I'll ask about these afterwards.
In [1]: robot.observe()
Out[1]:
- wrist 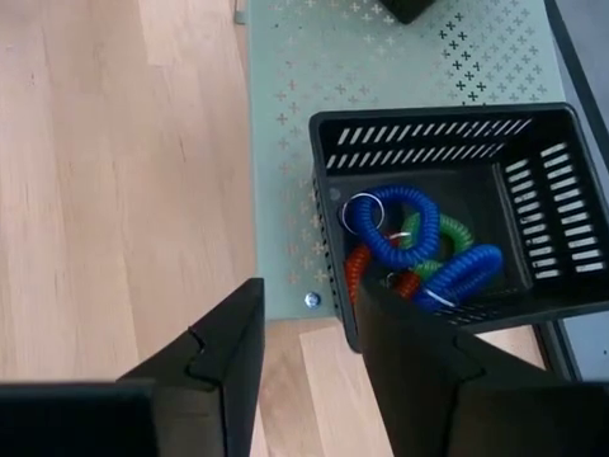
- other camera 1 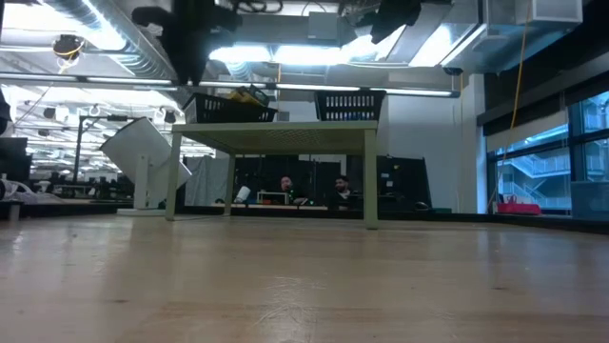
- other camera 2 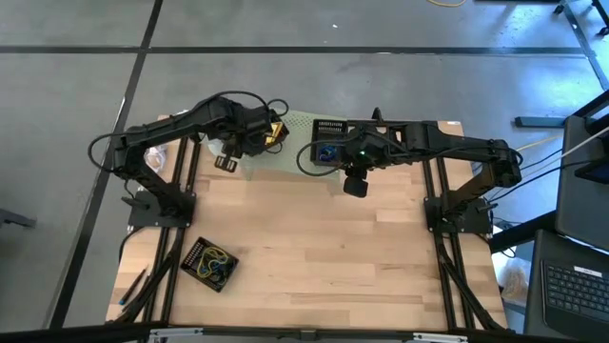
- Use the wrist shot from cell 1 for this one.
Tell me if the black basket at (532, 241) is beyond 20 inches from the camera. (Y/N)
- N
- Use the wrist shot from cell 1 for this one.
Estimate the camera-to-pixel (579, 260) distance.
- around 9.2 inches
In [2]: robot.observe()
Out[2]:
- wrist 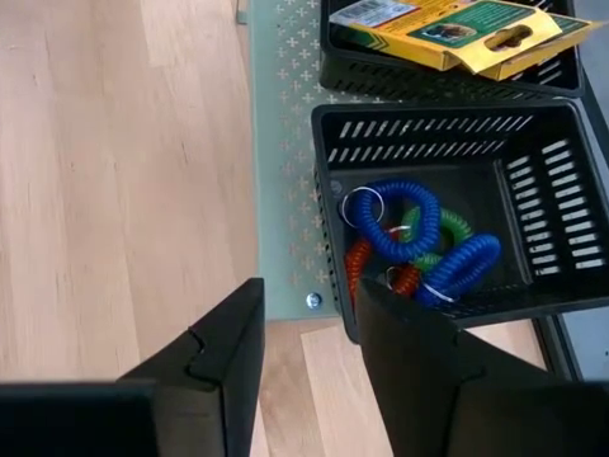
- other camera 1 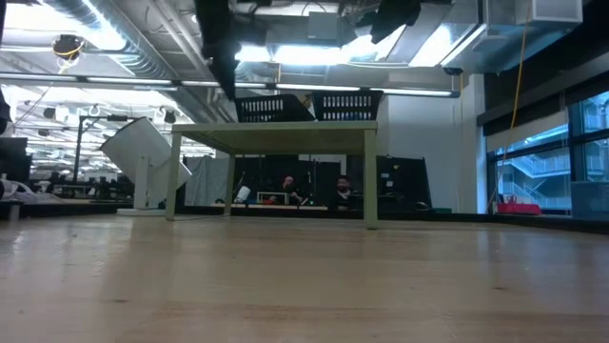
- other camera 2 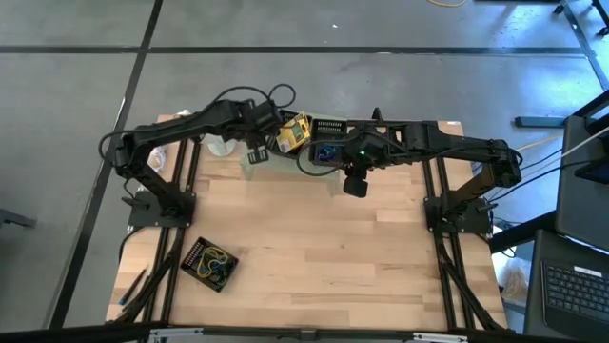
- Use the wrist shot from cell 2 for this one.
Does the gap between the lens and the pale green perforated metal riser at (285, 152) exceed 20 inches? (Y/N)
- N
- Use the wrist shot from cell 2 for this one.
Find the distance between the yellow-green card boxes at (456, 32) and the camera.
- around 9.1 inches
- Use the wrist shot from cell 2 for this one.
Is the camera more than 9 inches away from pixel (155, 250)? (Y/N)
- Y
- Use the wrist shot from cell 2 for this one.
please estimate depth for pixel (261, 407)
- around 14.0 inches
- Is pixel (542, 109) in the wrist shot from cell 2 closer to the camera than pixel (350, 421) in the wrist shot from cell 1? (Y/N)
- Y
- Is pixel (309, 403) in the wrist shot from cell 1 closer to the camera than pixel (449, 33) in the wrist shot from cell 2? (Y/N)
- N
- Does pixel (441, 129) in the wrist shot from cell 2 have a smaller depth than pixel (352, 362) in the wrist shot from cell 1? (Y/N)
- Y
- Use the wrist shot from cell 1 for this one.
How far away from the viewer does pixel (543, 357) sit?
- around 16.9 inches
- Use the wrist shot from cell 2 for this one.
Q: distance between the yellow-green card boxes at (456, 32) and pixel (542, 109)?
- around 2.5 inches
